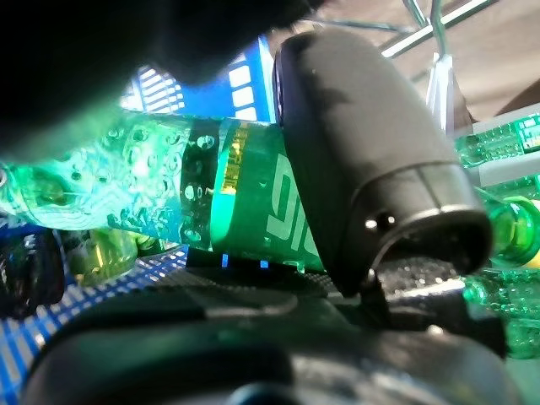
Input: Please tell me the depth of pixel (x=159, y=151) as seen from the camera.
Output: 0.092 m
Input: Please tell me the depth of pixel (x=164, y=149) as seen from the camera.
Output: 0.092 m
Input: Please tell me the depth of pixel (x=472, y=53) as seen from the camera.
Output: 0.846 m
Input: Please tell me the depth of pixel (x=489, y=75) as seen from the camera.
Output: 0.846 m
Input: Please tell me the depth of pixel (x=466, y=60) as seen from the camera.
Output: 0.860 m
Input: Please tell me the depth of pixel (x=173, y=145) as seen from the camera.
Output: 0.091 m
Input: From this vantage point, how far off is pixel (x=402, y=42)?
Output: 0.891 m
